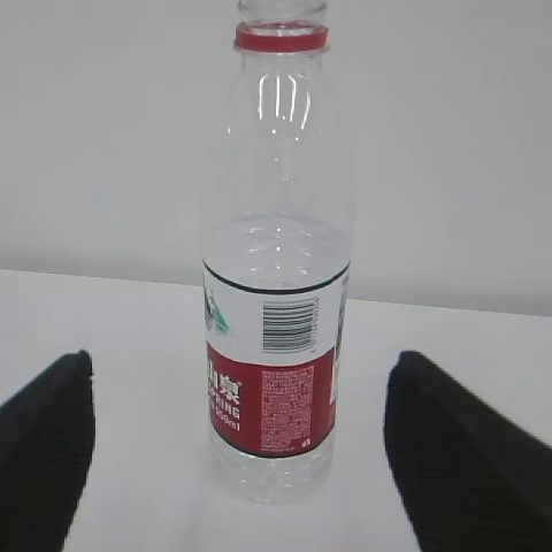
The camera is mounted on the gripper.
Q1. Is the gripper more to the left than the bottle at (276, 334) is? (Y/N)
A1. Y

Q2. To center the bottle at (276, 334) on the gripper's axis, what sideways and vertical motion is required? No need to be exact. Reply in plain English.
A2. To line the gripper up with the bottle at (276, 334) in its own frame, it should move 0.02 m right and 0.05 m down.

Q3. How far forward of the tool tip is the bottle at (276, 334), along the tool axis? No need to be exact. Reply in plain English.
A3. Projected onto the approach axis, the distance from the fingertips to the bottle at (276, 334) comes to 0.09 m.

